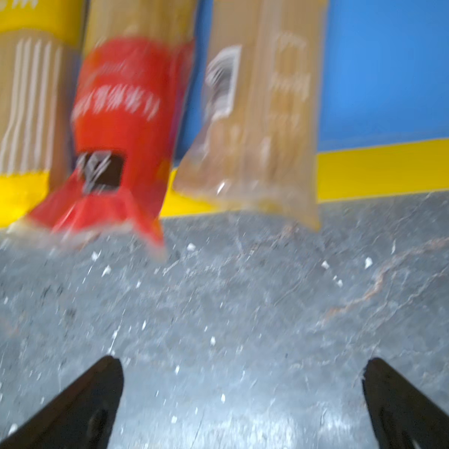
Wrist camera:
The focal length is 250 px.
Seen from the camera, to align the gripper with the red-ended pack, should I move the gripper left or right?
left
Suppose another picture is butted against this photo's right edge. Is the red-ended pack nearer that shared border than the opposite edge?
no
